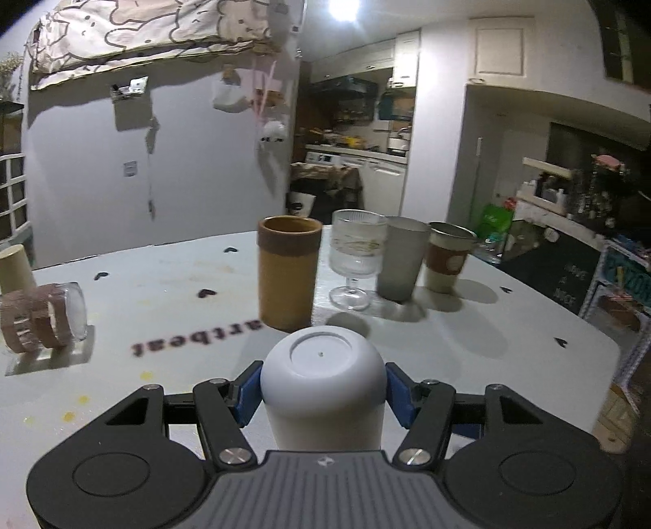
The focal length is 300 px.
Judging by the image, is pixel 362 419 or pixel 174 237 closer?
pixel 362 419

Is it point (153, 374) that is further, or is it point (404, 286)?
point (404, 286)

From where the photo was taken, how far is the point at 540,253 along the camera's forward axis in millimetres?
1316

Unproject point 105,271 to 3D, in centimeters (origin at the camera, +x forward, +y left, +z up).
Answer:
(43.8, 39.1, 4.6)

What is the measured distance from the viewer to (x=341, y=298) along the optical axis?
428 millimetres

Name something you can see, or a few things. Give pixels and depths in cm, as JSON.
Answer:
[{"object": "white cup", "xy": [324, 391], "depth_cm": 10.7}, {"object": "tabletop", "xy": [468, 326], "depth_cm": 39.6}]

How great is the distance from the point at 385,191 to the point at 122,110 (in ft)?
6.28

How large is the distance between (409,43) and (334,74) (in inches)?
43.92

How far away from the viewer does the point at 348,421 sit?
0.11 meters

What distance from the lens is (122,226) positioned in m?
0.97

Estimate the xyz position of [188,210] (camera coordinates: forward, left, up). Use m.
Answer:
(1.097, 0.541, 0.345)

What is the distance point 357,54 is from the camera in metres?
2.10

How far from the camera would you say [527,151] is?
1534 millimetres

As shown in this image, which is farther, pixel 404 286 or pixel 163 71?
pixel 163 71

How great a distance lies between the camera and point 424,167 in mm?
1816

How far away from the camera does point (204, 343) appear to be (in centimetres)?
31.9

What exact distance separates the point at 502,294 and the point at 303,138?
324.6cm

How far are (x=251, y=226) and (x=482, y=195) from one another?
1.54 meters
